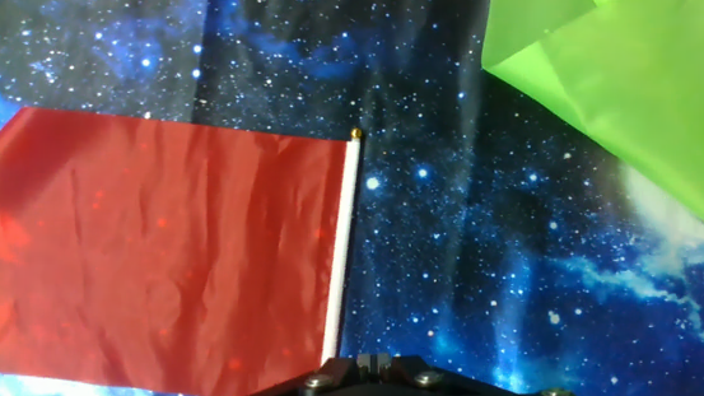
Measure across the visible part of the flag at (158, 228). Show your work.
True span ≈ 19.7 cm
Endpoints: (142, 388), (169, 123)
Apparent span = √((169 - 142)² + (388 - 123)²) = 266 px
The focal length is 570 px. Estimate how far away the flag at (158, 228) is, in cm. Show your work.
Distance from the camera = focal length · true span / apparent span = 570 · 19.7 / 266 = 42.2 cm
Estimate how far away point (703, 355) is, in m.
0.425
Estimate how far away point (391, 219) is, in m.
0.429
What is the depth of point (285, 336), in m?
0.428
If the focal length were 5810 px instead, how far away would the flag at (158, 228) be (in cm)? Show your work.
Distance from the camera = focal length · true span / apparent span = 5810 · 19.7 / 266 = 430.3 cm
